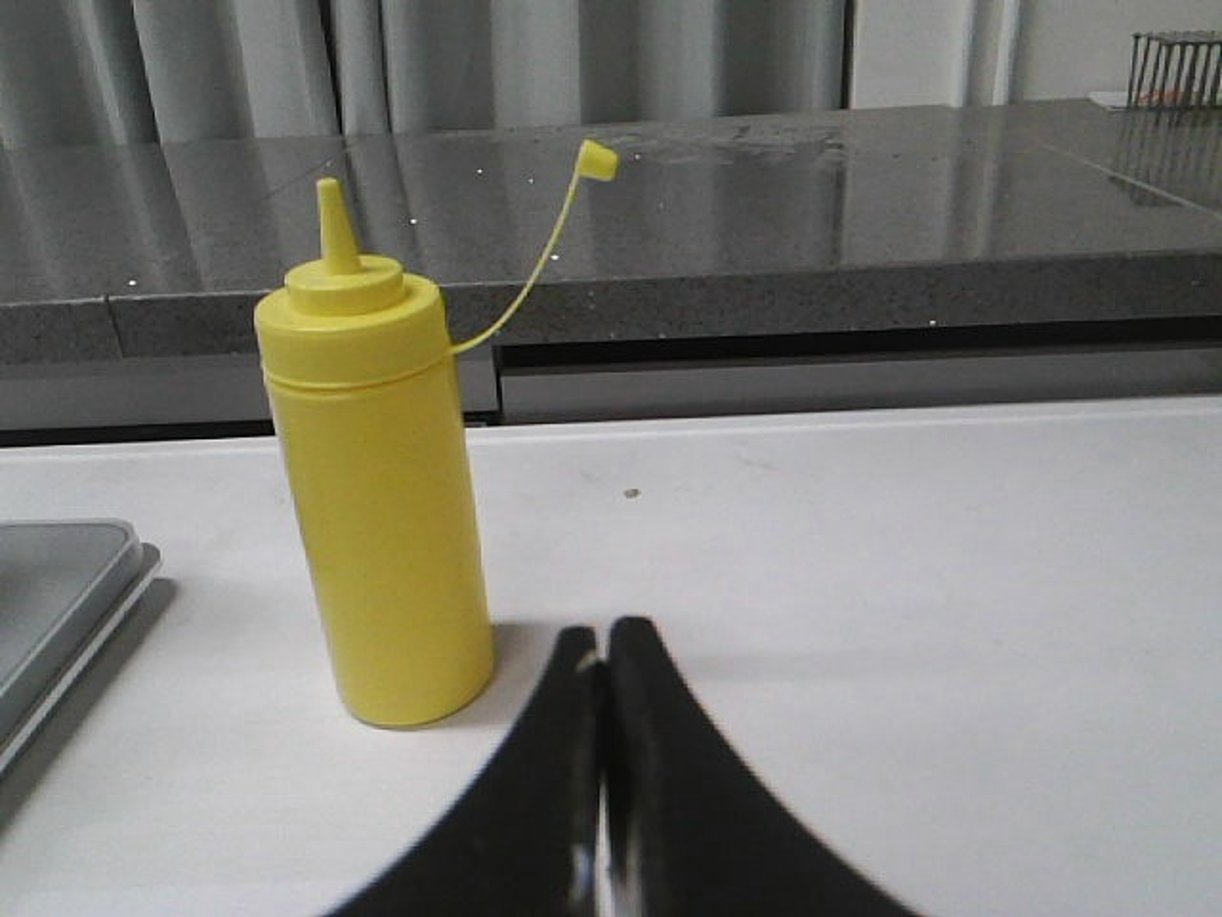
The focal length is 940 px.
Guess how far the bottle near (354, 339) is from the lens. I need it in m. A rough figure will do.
0.29 metres
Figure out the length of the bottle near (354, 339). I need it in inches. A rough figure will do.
8 inches
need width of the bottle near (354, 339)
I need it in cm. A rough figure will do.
6 centimetres
